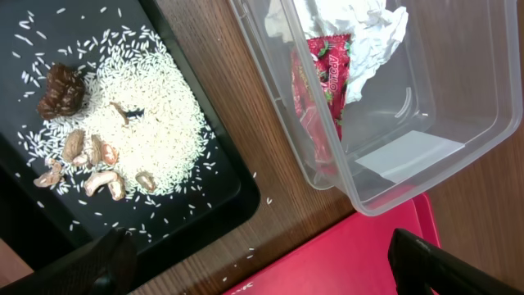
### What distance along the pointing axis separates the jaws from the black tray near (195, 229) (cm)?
13.8 cm

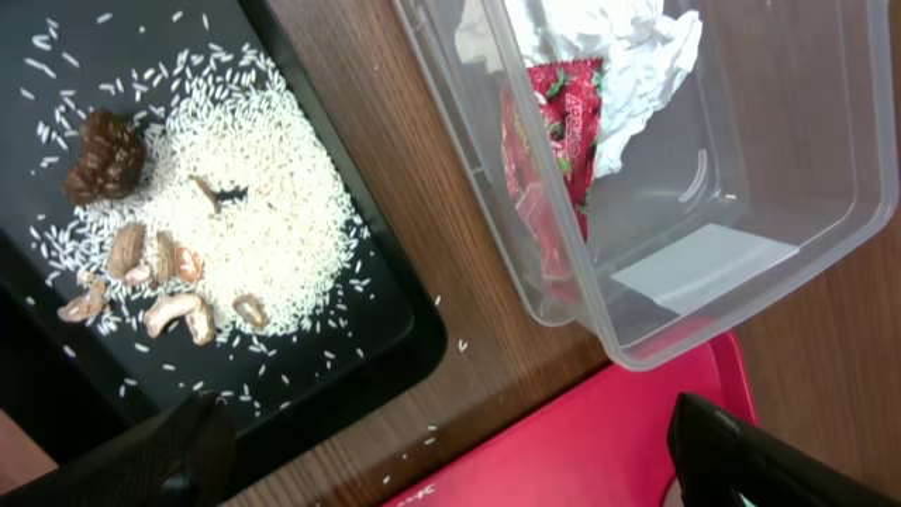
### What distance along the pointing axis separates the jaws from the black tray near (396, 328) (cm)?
16.2 cm

